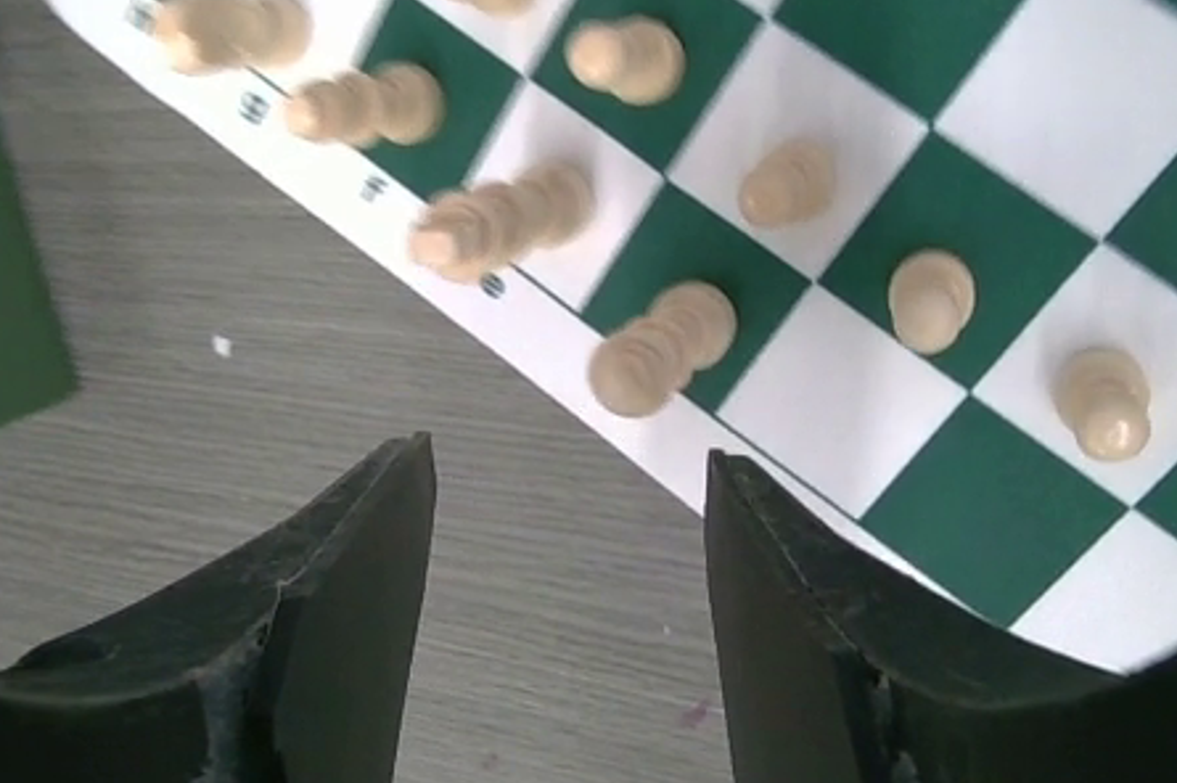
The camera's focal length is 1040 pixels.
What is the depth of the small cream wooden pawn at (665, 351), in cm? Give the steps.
Real size ≈ 1.5 cm
Opposite edges: (636, 318), (689, 380)
Size in pixels = √((689 − 636)² + (380 − 318)²) = 82 px
Distance from the camera = focal length × real size / size in pixels = 1040 × 1.5 / 82 = 19.0 cm
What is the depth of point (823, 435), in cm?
21.4
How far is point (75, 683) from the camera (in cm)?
6.3
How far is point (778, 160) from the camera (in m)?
0.192
